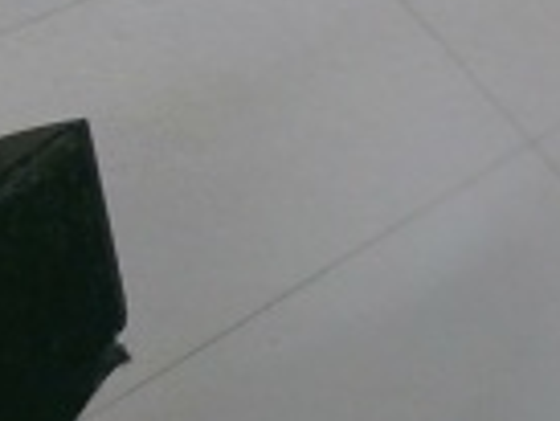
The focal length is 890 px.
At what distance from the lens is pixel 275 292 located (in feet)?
0.634

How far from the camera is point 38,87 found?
0.726ft

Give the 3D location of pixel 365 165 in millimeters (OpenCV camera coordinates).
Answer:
(20, -10, 208)

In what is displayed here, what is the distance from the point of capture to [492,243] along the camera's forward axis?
0.197 meters

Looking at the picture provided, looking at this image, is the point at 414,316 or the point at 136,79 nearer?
the point at 414,316

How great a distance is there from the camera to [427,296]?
7.53 inches

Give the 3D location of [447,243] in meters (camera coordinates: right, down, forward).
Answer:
(0.038, 0.007, 0.197)

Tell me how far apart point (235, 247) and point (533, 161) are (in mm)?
72

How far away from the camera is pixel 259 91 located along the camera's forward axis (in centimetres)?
21.9

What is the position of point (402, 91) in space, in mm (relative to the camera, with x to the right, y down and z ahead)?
(30, -29, 218)

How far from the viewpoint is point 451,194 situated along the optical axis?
8.00 inches

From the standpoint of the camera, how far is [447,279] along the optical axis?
193 mm

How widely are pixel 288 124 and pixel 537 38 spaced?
2.74 inches

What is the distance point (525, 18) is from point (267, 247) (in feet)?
0.308

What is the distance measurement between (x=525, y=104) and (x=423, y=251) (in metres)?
0.050

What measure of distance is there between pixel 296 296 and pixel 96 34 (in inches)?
3.29

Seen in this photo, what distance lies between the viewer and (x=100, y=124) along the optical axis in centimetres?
21.6

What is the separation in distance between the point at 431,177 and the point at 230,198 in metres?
0.045

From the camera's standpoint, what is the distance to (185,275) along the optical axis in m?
0.196
